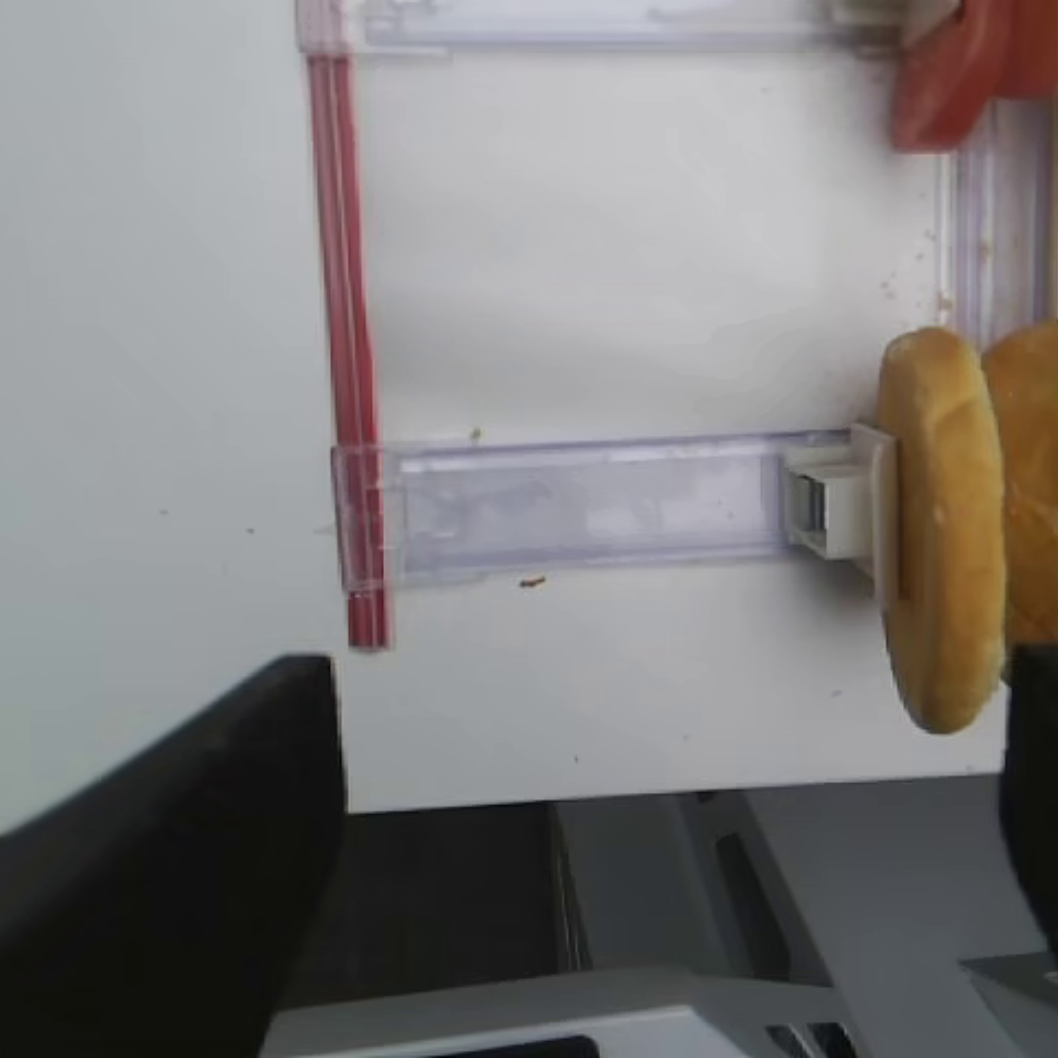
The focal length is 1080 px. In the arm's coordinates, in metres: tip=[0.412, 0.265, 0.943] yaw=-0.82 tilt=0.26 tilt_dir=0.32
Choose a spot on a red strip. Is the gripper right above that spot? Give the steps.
Red strip: at (329, 71)
Where the gripper would land: (593, 494)
Gap right in the picture: about -0.065 m
Gap up in the picture: about 0.110 m
Picture right, in the arm's axes = (cos(yaw), sin(yaw)) = (cos(-0.82), sin(-0.82)) = (0.682, -0.731)
Picture up, in the arm's axes = (-sin(yaw), cos(yaw)) = (0.731, 0.682)
Move = gap right * picture right + gap up * picture up = -0.065 * (0.682, -0.731) + 0.110 * (0.731, 0.682) = (0.036, 0.123) m
New position = tip + move = (0.412, 0.265) + (0.036, 0.123) = (0.448, 0.388) m
Length of the move = sqrt(0.036^2 + 0.123^2) = 0.128 m
Lined up (within 0.02 m)? 0.128 >= 0.02, so no
